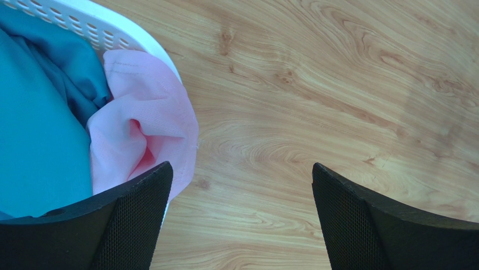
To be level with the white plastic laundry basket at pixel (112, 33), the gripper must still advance 9.0cm.
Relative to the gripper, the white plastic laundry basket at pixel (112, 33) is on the left.
